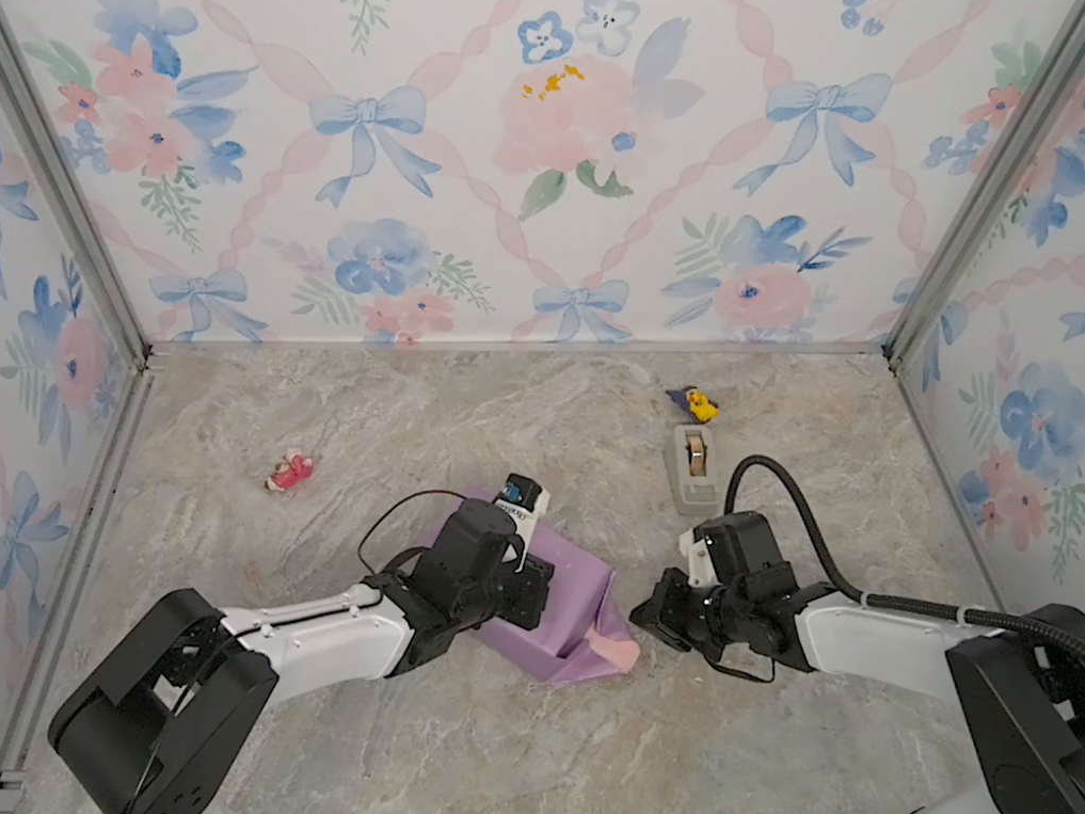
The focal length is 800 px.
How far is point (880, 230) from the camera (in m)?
1.133
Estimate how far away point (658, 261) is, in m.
1.170
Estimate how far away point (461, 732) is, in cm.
86.9
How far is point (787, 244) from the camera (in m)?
1.152
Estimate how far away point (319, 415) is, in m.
1.164
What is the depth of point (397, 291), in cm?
120.8
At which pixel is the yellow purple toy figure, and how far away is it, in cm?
(702, 409), 114.5 cm
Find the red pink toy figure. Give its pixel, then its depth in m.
(296, 467), 1.066 m
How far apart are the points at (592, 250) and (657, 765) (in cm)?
69.5
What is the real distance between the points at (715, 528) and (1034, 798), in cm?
34.9
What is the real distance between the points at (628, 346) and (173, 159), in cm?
72.3
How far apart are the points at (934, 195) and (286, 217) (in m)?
0.889
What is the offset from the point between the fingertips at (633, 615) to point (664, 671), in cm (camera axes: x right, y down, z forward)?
3.0, 5.8, -2.9
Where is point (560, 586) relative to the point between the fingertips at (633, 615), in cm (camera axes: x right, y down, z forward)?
-9.1, -4.3, -4.3
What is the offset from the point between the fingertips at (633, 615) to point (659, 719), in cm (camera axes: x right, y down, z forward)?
1.7, 10.1, -6.3
